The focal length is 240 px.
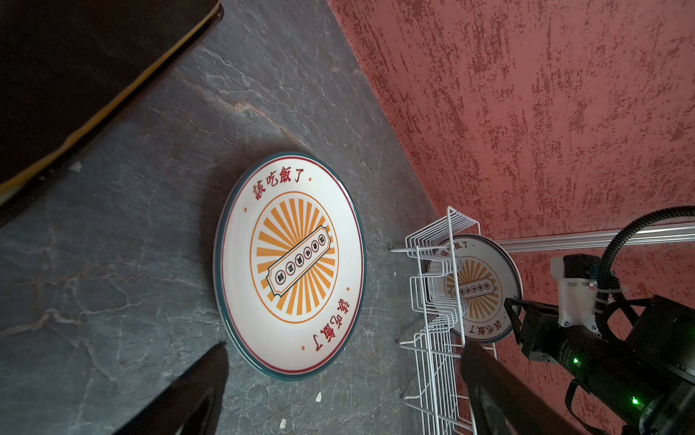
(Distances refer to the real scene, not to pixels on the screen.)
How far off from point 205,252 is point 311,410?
0.185 meters

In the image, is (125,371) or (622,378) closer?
(125,371)

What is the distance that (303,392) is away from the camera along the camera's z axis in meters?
0.243

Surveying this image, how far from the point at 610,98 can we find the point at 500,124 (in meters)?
0.162

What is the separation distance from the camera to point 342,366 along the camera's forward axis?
29.7 cm

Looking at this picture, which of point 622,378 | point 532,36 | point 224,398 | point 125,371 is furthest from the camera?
point 532,36

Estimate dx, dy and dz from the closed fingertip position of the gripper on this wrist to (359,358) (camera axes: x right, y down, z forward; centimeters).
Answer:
(2.1, 12.7, 23.4)

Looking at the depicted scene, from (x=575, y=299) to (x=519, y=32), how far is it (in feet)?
1.238

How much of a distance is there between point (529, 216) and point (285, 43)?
0.779 m

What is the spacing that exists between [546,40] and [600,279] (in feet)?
1.107

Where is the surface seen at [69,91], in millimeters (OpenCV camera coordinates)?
(-134, -56, 118)

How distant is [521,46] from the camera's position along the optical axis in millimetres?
393

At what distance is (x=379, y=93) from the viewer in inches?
20.22

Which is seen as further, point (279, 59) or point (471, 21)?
point (471, 21)

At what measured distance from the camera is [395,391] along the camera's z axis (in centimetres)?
39.6

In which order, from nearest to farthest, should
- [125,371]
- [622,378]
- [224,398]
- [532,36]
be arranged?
[125,371]
[224,398]
[622,378]
[532,36]

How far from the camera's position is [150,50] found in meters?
0.148

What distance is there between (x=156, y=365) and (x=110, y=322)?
0.037 meters

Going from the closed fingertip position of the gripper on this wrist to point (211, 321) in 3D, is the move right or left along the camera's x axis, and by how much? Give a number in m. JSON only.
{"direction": "left", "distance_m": 0.099}

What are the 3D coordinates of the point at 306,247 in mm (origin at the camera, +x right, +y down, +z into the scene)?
(-41, 32, 267)

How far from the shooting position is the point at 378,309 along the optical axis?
0.384m

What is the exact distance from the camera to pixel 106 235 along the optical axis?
0.141 m

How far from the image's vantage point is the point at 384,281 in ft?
1.355

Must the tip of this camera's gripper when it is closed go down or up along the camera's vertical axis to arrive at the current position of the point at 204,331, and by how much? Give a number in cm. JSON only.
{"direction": "down", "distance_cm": 2.7}

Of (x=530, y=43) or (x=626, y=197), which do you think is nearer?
(x=530, y=43)

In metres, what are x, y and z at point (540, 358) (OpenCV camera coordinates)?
(0.277, 0.188, 0.346)

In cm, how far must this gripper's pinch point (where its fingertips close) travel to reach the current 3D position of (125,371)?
13.7
